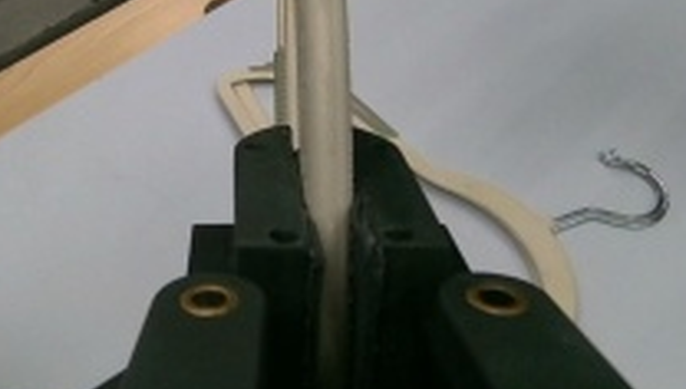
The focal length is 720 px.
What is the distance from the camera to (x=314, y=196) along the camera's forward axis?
8.9cm

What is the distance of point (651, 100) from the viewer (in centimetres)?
50.5

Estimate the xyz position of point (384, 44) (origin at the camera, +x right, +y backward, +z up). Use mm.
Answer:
(30, -546, 114)

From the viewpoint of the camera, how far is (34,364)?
0.37 m

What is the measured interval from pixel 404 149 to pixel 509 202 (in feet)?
0.24

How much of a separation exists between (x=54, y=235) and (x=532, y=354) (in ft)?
1.34

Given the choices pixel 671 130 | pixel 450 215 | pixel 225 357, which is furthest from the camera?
pixel 671 130

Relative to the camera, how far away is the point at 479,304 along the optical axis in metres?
0.07

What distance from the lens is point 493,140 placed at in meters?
0.48

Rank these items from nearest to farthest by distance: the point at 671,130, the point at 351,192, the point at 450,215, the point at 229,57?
the point at 351,192 → the point at 450,215 → the point at 671,130 → the point at 229,57

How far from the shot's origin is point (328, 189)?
8.9 cm

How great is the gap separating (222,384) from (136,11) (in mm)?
603

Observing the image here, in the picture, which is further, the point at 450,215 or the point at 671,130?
the point at 671,130

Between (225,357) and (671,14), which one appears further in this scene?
(671,14)

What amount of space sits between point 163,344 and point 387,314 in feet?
0.09

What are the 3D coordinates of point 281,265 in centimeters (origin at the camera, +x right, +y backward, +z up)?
(-0.7, -7.9, -0.8)

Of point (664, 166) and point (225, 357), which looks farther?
point (664, 166)

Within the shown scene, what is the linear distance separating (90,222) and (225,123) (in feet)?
0.38

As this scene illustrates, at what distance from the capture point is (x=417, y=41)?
547 millimetres

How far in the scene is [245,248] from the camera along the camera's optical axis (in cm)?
7.8

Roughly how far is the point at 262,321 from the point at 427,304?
22 mm

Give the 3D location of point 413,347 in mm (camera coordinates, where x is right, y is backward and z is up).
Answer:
(8, -84, -17)

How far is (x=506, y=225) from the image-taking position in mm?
432
